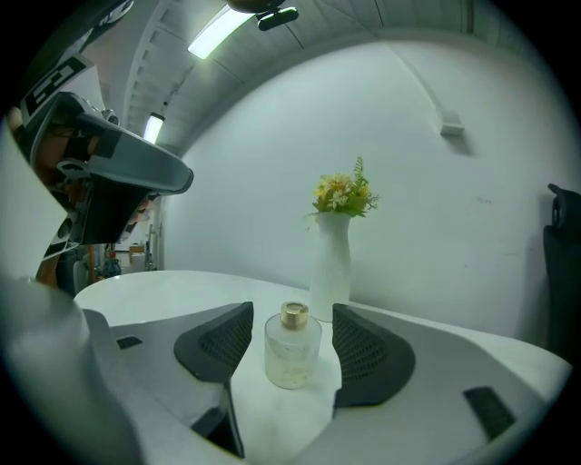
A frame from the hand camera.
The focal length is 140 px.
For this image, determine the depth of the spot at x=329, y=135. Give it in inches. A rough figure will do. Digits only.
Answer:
19
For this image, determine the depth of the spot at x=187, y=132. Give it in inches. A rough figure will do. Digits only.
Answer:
67
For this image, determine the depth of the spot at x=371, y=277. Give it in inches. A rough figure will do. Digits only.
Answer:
14
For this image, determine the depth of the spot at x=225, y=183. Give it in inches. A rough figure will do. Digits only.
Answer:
33
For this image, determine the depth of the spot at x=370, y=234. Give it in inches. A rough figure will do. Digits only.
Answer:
15
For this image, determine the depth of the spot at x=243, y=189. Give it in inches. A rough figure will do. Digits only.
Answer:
28
